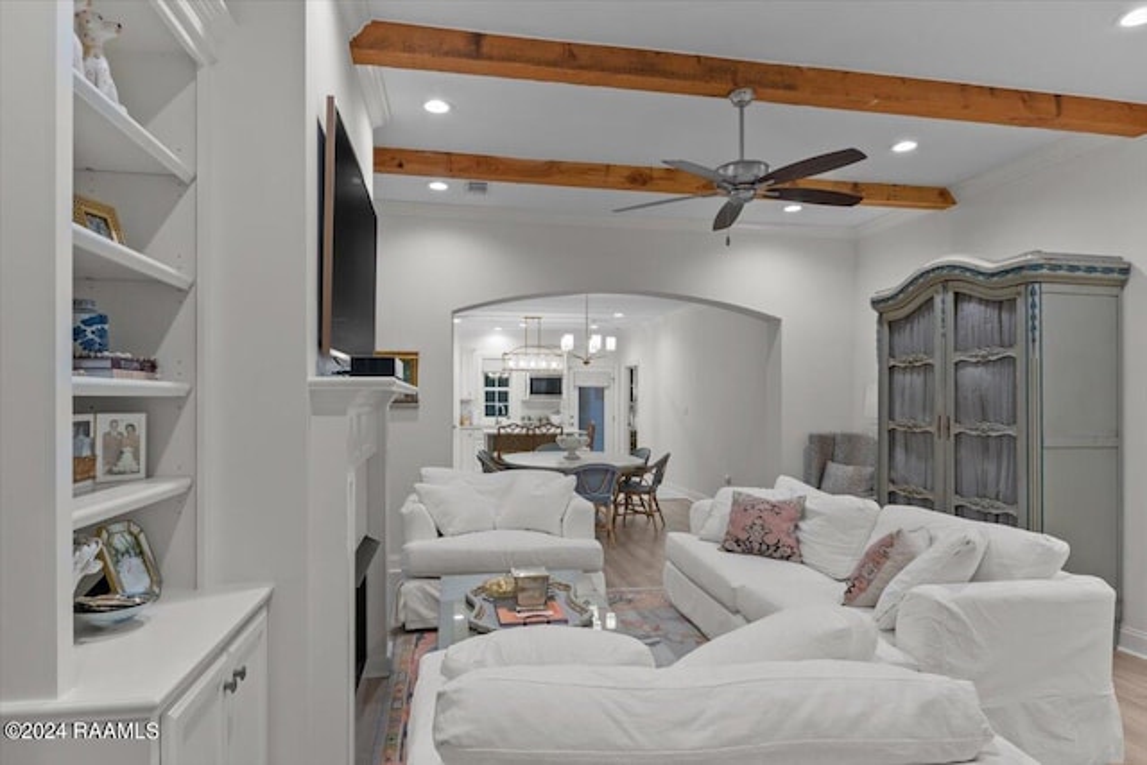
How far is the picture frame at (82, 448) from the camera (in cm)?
168.8
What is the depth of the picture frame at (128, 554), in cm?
181.3
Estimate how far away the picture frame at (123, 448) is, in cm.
183.9
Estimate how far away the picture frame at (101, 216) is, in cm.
181.0
